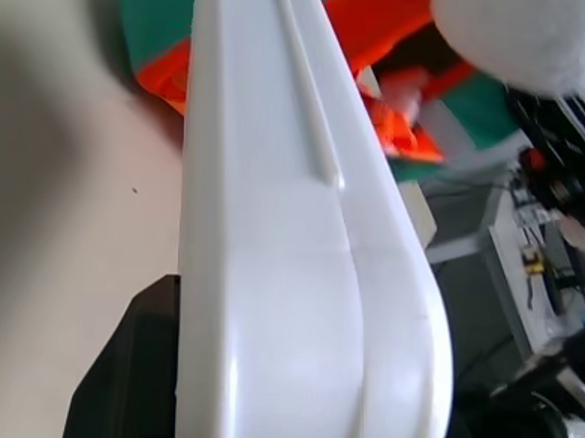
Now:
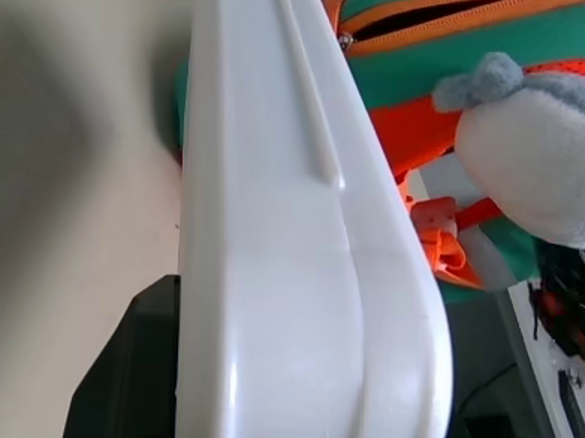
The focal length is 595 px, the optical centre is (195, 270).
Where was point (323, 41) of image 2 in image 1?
moved
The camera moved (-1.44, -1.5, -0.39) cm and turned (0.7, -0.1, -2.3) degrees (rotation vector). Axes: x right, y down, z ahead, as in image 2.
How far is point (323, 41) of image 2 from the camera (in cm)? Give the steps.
Match in image 1: it moved, so can't triangulate
Estimated depth ≈ 12.3 cm
